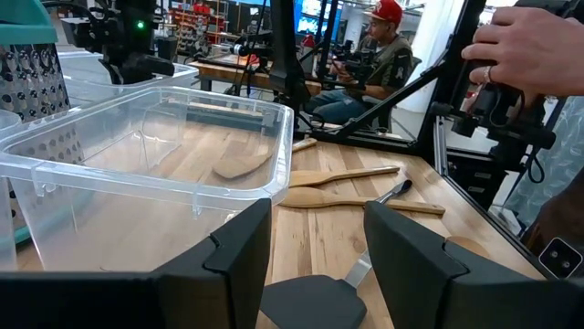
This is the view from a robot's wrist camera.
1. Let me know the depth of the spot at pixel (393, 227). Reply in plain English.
Estimated at 8 centimeters.
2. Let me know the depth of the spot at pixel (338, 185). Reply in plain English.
Estimated at 59 centimeters.
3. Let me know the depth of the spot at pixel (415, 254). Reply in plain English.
Estimated at 7 centimeters.
